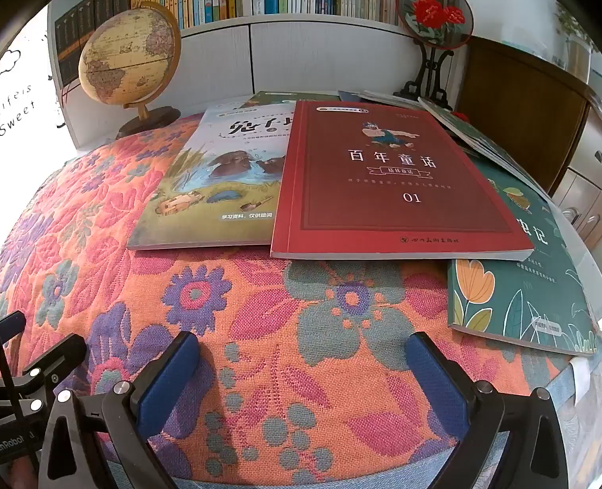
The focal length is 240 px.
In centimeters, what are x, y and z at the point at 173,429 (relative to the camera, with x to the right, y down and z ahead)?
(-5.7, 8.0, 7.3)

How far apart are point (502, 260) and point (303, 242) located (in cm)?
12.8

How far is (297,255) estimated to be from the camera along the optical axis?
120 mm

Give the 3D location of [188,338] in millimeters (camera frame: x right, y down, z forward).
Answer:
(-49, 40, 92)

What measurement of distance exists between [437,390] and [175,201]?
187 mm

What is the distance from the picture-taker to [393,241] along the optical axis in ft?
0.394

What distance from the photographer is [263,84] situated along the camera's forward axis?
44.3 centimetres

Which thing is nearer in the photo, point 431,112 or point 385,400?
point 385,400

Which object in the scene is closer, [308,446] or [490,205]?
[308,446]

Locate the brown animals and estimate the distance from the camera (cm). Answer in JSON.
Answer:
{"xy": [233, 165], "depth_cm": 18.1}

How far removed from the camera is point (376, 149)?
0.596ft

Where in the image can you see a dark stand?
[433,72]

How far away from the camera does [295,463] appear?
0.221 feet

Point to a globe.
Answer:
(128, 63)

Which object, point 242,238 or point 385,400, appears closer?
point 385,400

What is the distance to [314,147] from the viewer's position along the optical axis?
0.601ft

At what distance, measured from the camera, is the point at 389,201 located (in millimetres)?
140

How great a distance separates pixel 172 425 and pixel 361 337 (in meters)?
0.098

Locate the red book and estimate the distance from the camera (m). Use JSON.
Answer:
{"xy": [393, 181], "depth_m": 0.153}

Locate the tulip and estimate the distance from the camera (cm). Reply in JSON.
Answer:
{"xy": [475, 283], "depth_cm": 10.8}

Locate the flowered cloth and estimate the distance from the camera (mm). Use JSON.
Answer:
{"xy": [258, 301], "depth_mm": 119}

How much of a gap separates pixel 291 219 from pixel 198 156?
12.7cm

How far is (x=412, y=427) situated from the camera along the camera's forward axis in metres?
0.075
